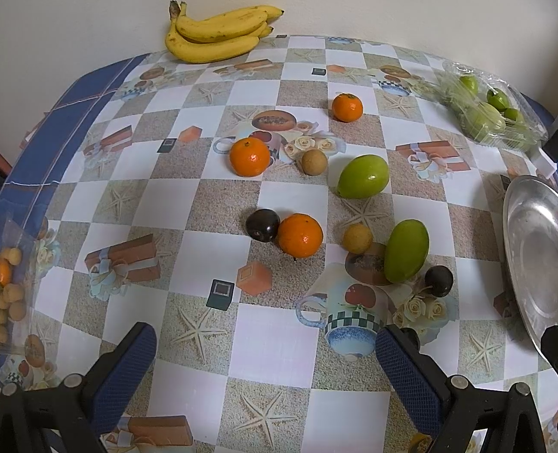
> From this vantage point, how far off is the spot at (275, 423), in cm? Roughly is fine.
16 cm
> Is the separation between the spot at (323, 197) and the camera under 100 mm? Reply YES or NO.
NO
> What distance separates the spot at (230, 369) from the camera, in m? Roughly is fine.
0.18 m
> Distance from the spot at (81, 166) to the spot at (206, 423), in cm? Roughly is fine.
37 cm
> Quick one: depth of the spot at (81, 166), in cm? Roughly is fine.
30 cm
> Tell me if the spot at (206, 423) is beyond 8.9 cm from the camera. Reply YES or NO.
YES
